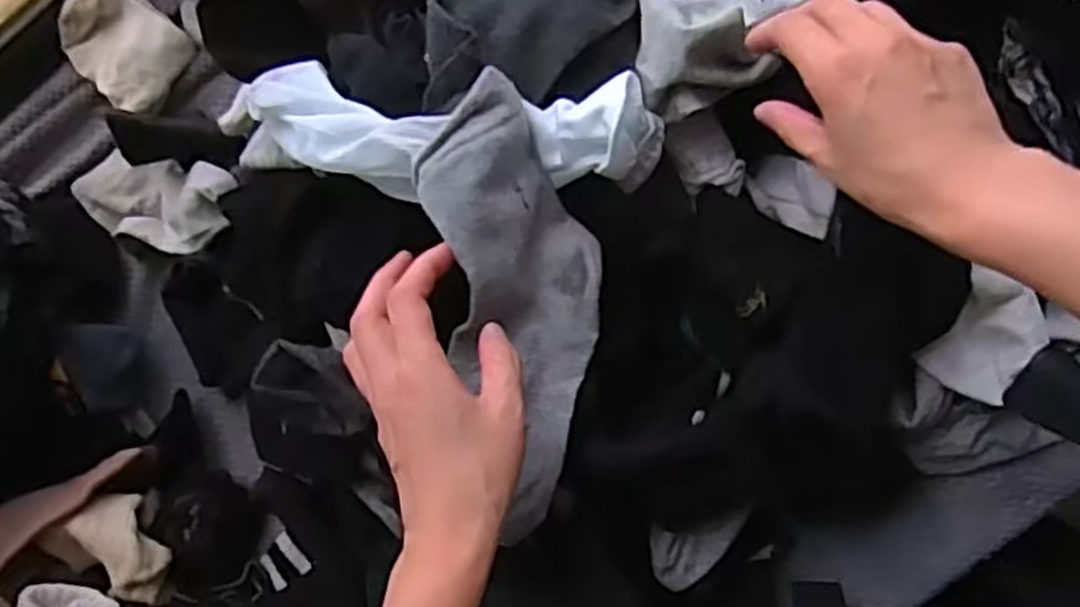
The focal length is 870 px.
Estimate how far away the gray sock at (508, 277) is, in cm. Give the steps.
Edges: (464, 96), (546, 515)
Actual span ≈ 23.4 cm
Span in the image = √((546 - 464)² + (515 - 96)²) = 427 px
Distance = focal length · actual span / span in the image = 870 · 23.4 / 427 = 47.7 cm
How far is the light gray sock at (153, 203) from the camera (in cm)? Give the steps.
Edges: (70, 188), (228, 222)
Actual span ≈ 12.1 cm
Span in the image = √((228 - 70)² + (222 - 188)²) = 162 px
Distance = focal length · actual span / span in the image = 870 · 12.1 / 162 = 65.0 cm
